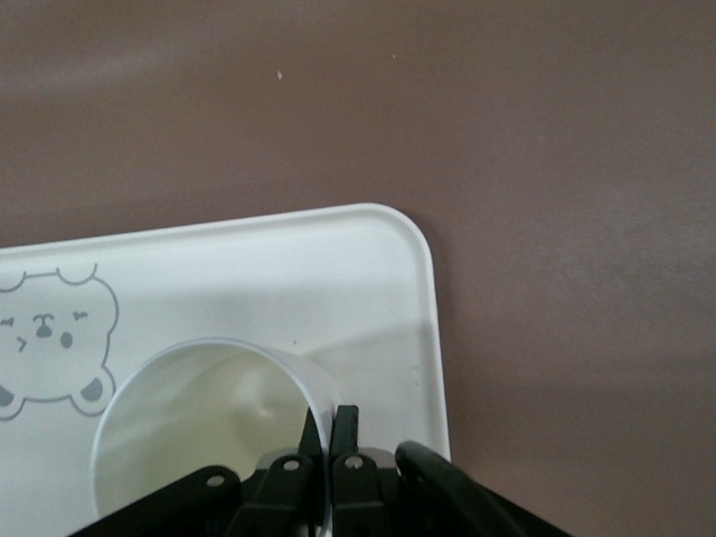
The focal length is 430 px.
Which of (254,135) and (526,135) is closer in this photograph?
(526,135)

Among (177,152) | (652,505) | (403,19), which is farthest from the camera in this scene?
(177,152)

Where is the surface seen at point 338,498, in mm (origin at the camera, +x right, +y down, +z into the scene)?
(-5, 51, 97)

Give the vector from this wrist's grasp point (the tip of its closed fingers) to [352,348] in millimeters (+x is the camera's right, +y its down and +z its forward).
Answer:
(7, -19, 64)

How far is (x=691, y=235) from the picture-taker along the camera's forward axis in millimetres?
204

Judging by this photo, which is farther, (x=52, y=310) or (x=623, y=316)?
(x=52, y=310)

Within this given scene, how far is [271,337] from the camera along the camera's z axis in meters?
0.24

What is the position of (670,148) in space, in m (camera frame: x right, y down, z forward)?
(0.150, -0.059, 0.207)

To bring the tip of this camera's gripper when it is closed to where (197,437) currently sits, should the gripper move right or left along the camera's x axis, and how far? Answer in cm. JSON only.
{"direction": "left", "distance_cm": 5.9}

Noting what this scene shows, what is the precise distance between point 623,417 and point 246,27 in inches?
11.41

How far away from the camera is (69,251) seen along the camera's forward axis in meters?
0.26

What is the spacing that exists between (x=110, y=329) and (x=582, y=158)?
0.28m

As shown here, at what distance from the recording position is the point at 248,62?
24.8cm

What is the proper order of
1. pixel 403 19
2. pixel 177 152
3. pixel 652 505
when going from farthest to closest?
1. pixel 177 152
2. pixel 403 19
3. pixel 652 505

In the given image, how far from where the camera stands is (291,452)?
125 mm

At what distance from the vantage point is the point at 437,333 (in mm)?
217

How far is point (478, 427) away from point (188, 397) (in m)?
0.14

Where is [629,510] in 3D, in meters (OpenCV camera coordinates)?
(0.128, 0.114, 0.204)

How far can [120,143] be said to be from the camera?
26.1cm

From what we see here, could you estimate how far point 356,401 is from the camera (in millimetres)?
226

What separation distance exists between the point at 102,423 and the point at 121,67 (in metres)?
0.22

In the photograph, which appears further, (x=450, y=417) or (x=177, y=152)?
(x=177, y=152)

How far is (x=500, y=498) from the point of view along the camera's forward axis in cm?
10.5

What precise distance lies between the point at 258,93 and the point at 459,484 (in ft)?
0.74

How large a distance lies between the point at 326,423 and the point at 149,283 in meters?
0.16

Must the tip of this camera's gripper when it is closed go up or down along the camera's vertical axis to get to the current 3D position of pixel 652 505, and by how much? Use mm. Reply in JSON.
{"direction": "down", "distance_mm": 51}

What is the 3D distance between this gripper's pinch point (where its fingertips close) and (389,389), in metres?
0.07
